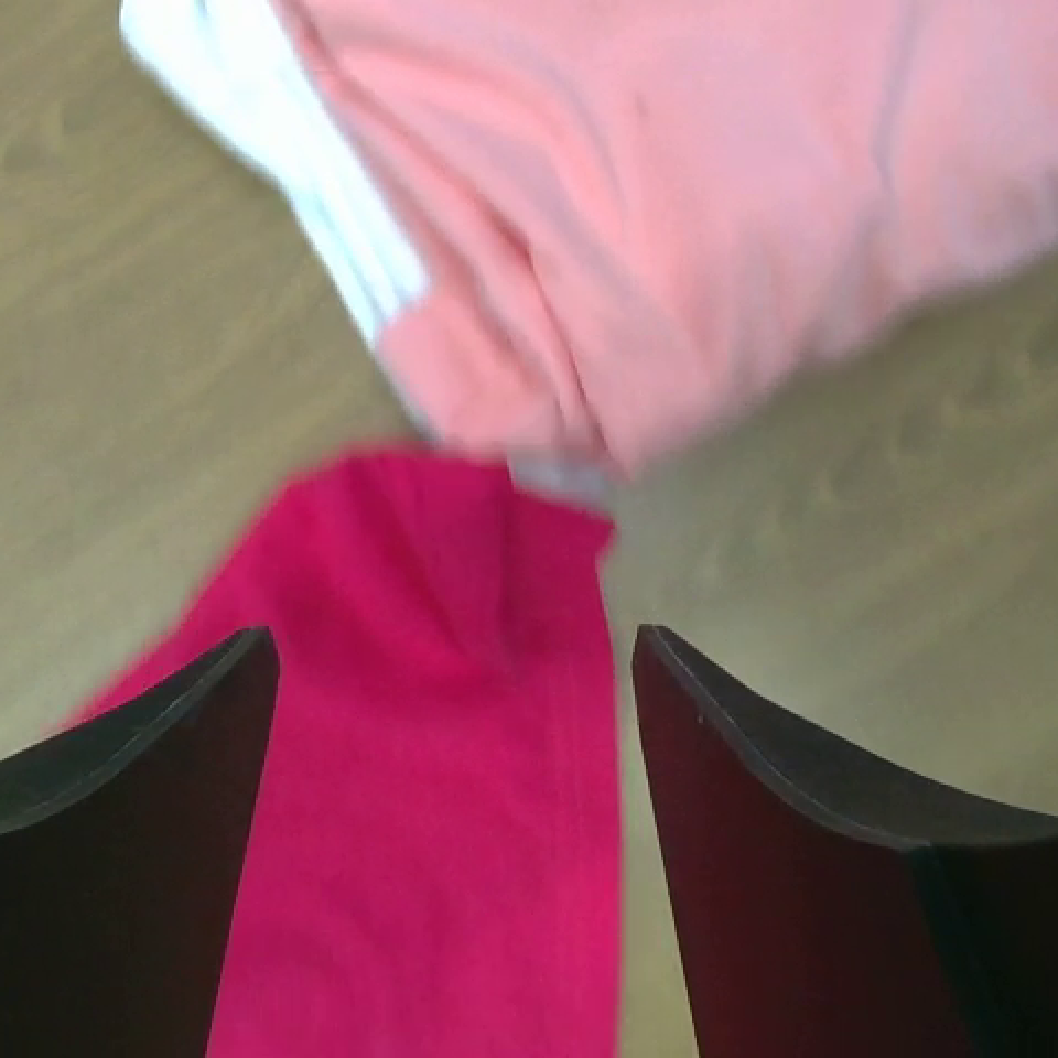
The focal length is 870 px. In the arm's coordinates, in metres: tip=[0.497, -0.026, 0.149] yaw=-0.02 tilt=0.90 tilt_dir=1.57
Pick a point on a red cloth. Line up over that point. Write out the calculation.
Red cloth: pixel (428, 902)
Spot straight below the gripper: (473, 609)
Offset right in the picture ≈ -0.017 m
Offset up in the picture ≈ -0.097 m
Picture right, in the arm's axes = (cos(yaw), sin(yaw)) = (cos(-0.02), sin(-0.02)) = (1.000, -0.020)
Picture up, in the arm's axes = (-sin(yaw), cos(yaw)) = (0.020, 1.000)
Move = offset right × picture right + offset up × picture up = -0.017 × (1.000, -0.020) + (-0.097) × (0.020, 1.000) = (-0.019, -0.097) m
New position = tip + move = (0.497, -0.026) + (-0.019, -0.097) = (0.478, -0.123) m
Length of the move = √((-0.019)² + (-0.097)²) = 0.099 m
Already lined up (within 0.02 m)? 0.099 ≥ 0.02, so no
